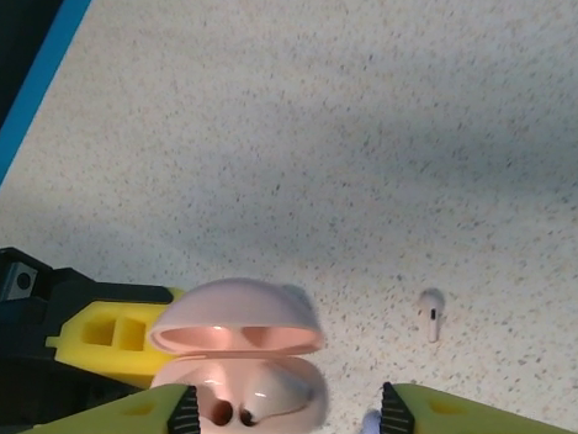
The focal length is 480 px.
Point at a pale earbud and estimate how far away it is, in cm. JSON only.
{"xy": [277, 392], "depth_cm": 12.4}
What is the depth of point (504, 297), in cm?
32.5
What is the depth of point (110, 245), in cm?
50.0
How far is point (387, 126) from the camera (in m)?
0.401
